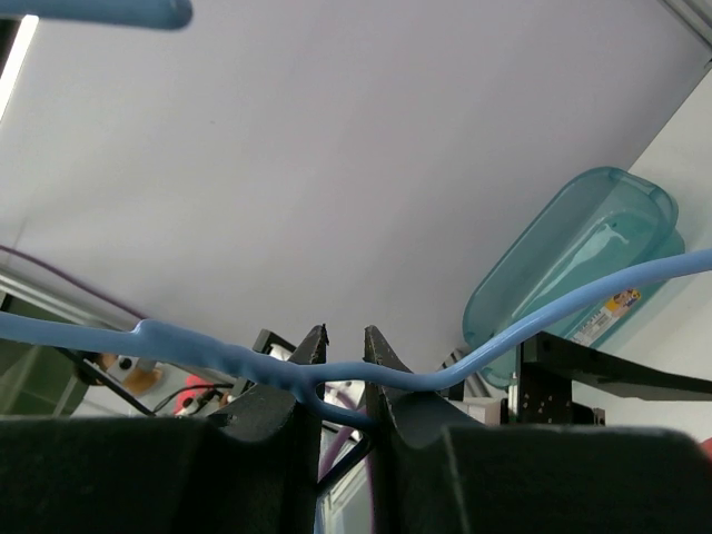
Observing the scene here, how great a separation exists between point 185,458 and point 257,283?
0.831 meters

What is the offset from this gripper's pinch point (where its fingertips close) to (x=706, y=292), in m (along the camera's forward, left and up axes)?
(0.380, -0.435, -0.006)

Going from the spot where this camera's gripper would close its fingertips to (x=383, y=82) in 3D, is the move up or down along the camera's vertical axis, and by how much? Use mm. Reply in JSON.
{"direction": "up", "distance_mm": 333}

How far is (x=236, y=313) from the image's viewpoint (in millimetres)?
865

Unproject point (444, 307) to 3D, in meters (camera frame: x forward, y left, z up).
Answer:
(0.902, -0.183, -0.076)

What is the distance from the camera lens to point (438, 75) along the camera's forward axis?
0.726 meters

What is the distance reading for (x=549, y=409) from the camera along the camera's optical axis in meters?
0.283

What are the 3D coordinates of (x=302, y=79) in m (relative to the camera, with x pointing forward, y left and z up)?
(0.709, 0.088, 0.312)

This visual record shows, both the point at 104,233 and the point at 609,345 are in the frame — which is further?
the point at 104,233

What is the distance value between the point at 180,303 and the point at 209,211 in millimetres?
197

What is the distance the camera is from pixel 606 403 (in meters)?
0.573

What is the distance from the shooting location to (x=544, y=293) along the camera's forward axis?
2.554 ft

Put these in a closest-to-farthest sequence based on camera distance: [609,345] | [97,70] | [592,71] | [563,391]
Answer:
[563,391]
[609,345]
[97,70]
[592,71]

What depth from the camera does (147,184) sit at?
752 mm

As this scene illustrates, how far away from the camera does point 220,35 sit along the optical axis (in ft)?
2.206

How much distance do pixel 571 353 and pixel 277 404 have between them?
0.255 metres

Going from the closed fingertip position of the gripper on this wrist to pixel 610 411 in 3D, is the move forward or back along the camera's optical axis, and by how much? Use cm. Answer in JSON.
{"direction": "forward", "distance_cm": 41.5}

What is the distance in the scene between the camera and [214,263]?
82.0cm

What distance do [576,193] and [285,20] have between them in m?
0.548

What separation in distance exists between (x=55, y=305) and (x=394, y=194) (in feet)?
2.178

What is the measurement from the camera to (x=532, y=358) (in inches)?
11.10

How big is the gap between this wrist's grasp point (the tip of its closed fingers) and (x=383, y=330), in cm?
77.2

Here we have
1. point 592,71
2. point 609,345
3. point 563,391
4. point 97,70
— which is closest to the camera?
point 563,391

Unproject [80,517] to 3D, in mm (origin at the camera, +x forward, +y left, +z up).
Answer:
(28, 18, -16)

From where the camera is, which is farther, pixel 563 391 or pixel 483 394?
pixel 483 394

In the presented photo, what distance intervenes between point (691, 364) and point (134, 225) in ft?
2.816
